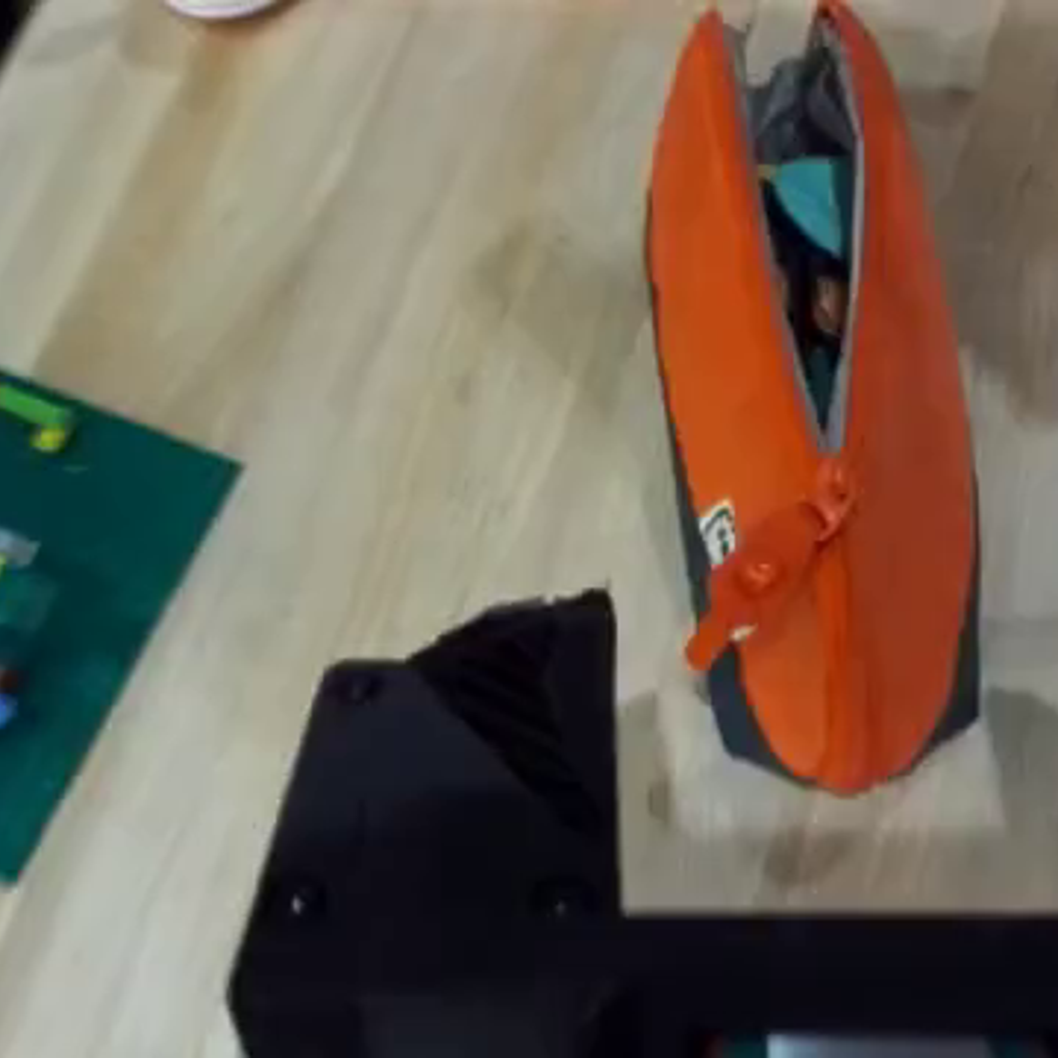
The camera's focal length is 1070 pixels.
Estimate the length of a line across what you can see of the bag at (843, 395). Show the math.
True span ~ 8.0 cm
Edges: (669, 414), (958, 384)
Span in pixels = sqrt((958 - 669)**2 + (414 - 384)**2) = 291 px
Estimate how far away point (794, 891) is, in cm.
31.5
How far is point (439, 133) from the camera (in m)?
0.42
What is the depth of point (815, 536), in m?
0.25
